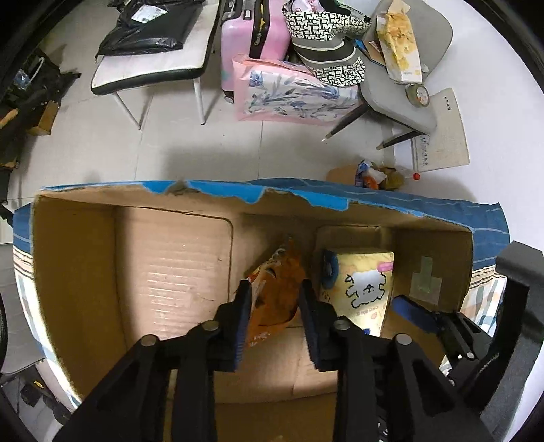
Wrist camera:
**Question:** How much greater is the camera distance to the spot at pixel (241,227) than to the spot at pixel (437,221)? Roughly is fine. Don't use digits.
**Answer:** seven centimetres

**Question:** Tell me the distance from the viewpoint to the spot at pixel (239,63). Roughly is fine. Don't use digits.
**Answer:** fifty-one centimetres

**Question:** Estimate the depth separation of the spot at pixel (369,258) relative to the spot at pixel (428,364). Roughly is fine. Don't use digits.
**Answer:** twelve centimetres

